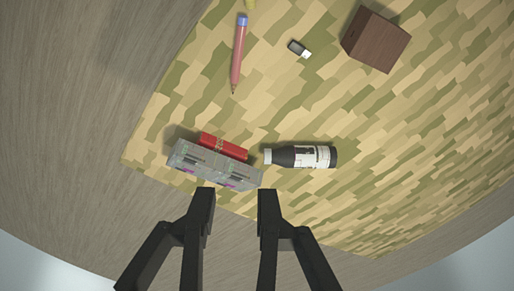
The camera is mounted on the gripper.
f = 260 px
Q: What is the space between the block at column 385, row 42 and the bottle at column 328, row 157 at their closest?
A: 18.3 centimetres
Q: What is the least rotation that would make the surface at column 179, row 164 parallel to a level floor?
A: 25 deg
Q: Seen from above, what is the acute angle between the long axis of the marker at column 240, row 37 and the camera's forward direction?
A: 10 deg
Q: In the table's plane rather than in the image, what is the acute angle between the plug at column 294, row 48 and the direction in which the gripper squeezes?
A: 32 deg
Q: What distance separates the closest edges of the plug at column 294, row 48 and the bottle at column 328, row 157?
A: 17.4 centimetres
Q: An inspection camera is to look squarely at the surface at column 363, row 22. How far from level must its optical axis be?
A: 1 deg
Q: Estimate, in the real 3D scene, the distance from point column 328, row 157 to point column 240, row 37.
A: 27.2 centimetres
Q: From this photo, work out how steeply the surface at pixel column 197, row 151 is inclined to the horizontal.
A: 65 deg
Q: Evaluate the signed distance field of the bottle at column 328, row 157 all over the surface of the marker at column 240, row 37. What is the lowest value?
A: 12.7 centimetres
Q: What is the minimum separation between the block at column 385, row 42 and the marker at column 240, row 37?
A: 14.1 centimetres
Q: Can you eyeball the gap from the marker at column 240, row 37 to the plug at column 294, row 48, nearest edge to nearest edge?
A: 6.3 centimetres
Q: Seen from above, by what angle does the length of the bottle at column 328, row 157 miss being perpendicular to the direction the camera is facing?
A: 2 deg
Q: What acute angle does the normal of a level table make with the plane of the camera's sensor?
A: 46 deg
